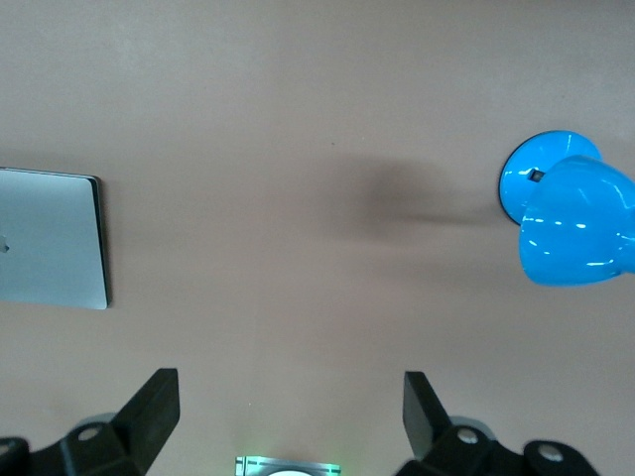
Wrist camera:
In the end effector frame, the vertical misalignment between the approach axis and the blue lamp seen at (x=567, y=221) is 57 mm up.
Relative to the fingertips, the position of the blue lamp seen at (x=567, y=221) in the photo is higher.
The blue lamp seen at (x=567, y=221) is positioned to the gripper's right.
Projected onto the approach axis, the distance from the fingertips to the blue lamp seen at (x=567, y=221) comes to 154 mm.
